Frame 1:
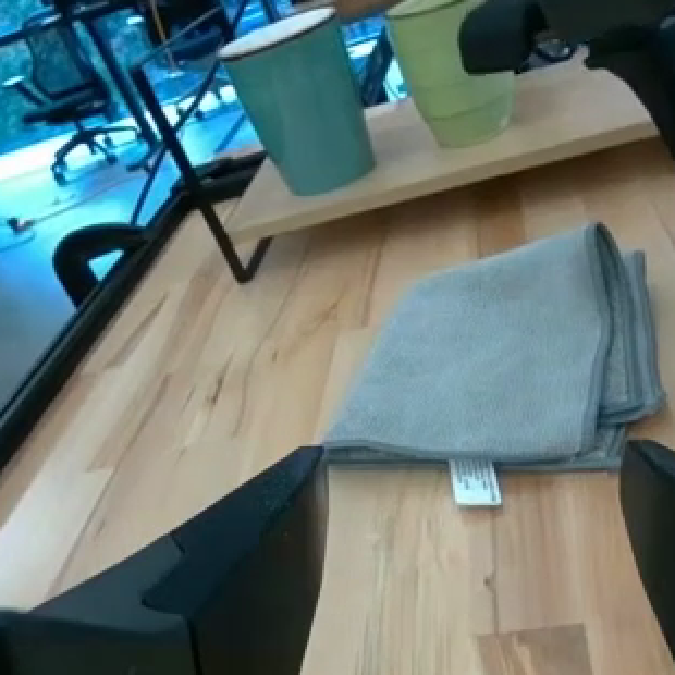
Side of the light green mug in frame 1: right.
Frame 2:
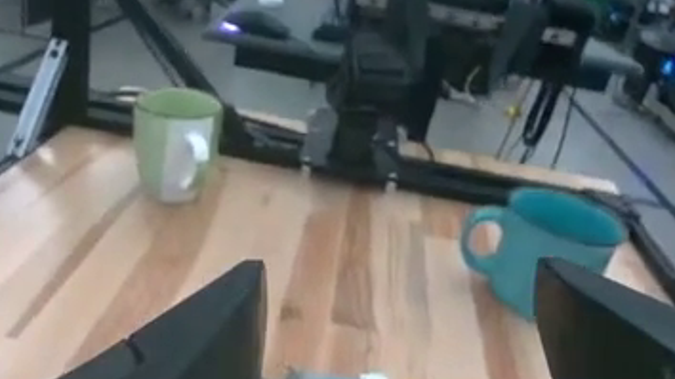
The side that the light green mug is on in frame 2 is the left.
